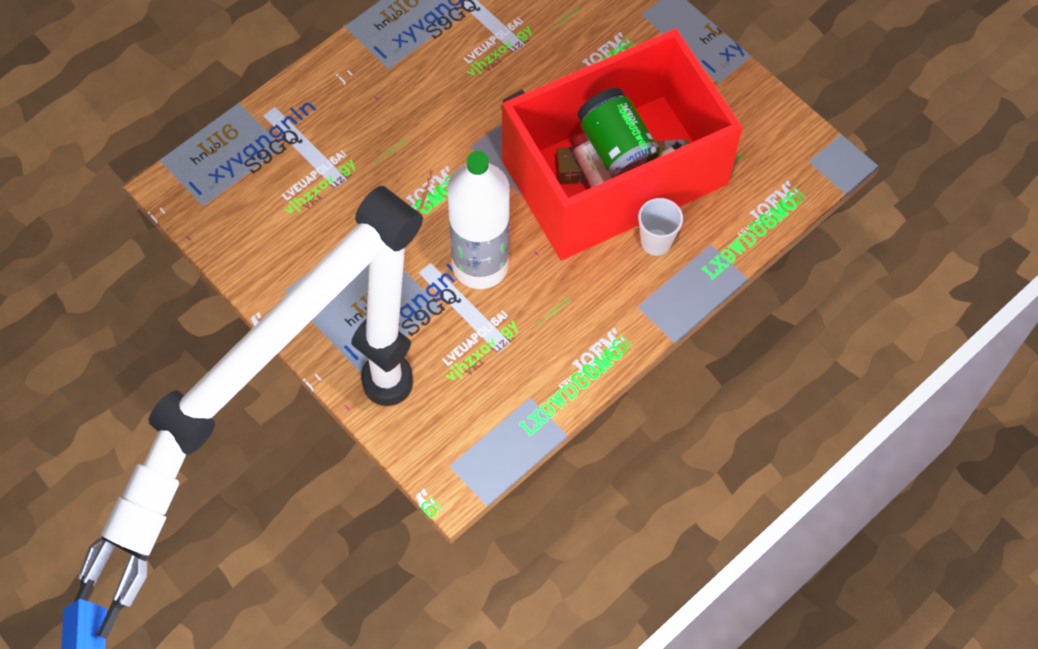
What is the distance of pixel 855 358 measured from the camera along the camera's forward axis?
3088mm

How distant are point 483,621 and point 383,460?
0.63m

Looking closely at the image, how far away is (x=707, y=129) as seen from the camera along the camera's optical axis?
2492mm

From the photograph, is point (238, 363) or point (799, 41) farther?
point (799, 41)

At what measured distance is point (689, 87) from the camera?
248.5cm

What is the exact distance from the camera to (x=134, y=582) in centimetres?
199.4

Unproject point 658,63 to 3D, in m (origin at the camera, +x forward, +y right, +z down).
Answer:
(2.508, 0.219, -0.407)

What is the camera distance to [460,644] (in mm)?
2847

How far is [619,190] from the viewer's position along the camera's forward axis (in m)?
2.37

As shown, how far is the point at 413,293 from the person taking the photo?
2458mm

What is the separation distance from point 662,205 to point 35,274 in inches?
53.55

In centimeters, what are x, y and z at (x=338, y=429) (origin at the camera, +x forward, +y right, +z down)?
(301.6, -33.9, 19.7)

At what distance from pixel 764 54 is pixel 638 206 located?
3.480 feet

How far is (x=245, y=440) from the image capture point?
3005 mm

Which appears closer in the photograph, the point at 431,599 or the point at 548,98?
the point at 548,98

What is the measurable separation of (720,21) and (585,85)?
105.0 centimetres

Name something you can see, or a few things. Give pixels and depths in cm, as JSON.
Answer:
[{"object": "cup", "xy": [658, 225], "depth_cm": 249.5}, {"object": "bottle", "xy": [479, 222], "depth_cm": 227.0}]

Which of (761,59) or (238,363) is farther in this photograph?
(761,59)
